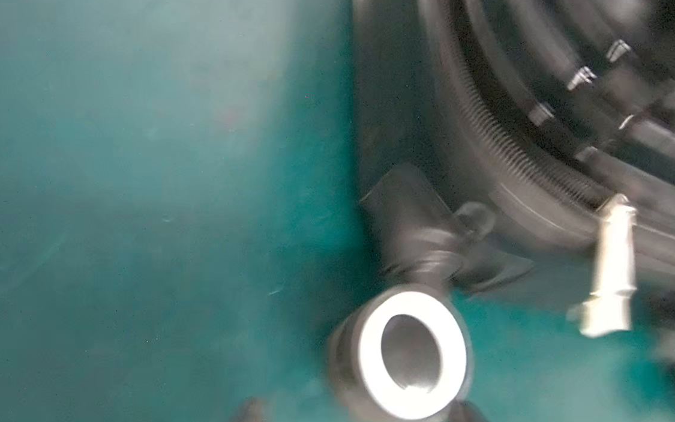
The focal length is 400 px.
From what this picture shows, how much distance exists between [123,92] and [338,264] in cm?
13.9

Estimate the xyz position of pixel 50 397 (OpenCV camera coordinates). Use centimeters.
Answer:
(-10.3, 6.3, 15.1)

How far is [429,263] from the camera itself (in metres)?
0.18

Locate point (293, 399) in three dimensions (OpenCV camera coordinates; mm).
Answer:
(-20, 81, 188)

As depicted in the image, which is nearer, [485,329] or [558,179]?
[558,179]

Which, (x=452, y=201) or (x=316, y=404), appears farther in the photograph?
(x=316, y=404)

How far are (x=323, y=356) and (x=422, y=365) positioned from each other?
6.3 cm

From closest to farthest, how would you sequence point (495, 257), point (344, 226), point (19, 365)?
point (19, 365), point (495, 257), point (344, 226)

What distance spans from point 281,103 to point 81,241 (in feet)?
0.43

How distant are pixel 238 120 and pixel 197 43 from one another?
0.173 ft

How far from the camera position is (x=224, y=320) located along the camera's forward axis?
0.19m

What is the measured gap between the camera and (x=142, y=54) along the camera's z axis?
223mm

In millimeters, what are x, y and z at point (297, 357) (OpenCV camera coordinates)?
(-18, 66, 197)

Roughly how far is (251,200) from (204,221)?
0.03 meters

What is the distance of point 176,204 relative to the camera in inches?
7.84

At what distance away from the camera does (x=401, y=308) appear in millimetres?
156

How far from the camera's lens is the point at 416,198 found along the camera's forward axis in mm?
180

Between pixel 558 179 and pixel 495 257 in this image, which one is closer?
pixel 558 179

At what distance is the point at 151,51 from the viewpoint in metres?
0.23

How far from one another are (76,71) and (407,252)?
0.18 meters

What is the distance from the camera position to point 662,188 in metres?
0.16

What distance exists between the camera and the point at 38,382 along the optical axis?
0.15 meters

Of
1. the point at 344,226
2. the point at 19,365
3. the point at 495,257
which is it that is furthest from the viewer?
the point at 344,226
